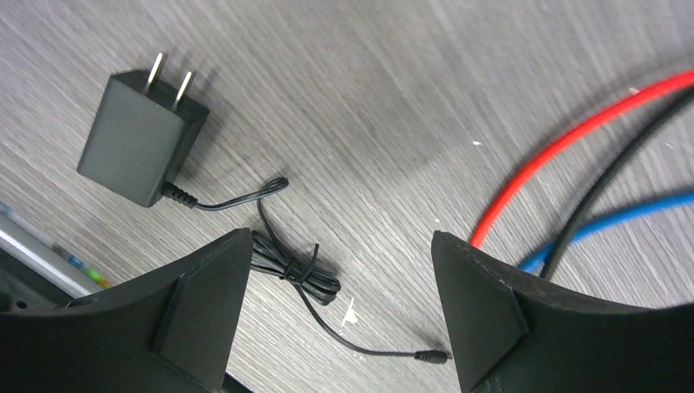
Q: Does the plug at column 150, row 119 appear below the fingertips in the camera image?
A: Nope.
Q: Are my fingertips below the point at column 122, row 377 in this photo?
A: Nope.
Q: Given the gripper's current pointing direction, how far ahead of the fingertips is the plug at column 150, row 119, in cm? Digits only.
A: 3.5
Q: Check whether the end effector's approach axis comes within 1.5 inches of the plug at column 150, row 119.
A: Nope.
